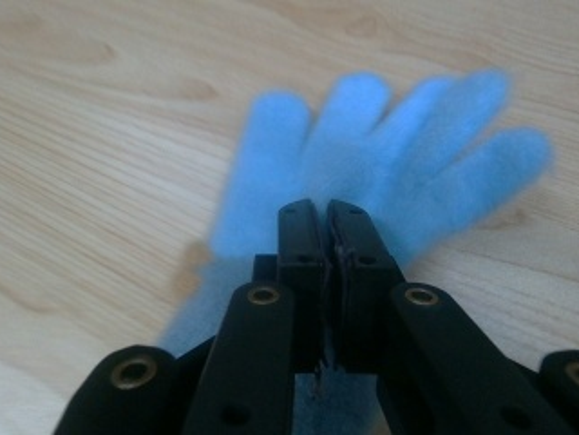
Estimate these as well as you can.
viewer distance to point (136, 200):
14 centimeters
point (402, 176)–the fuzzy blue glove at (404, 154) distance:
1 centimeter
camera depth of the fuzzy blue glove at (404, 154):
14 centimeters
point (348, 80) depth estimate:
16 centimeters
point (165, 251) camera depth:
13 centimeters
camera depth of point (536, 31):
17 centimeters
